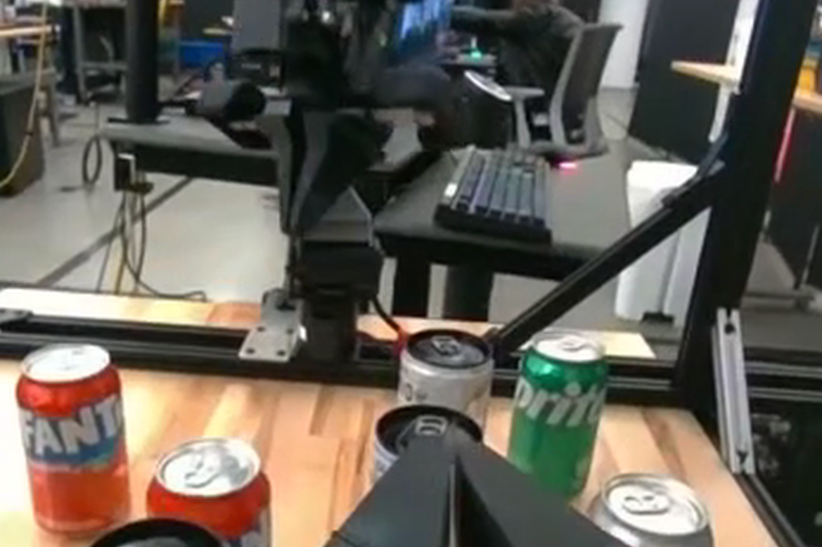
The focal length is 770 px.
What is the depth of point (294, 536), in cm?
54.3
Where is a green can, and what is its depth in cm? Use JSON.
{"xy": [560, 382], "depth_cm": 55.7}
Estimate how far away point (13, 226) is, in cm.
377.5
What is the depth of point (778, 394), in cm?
76.3
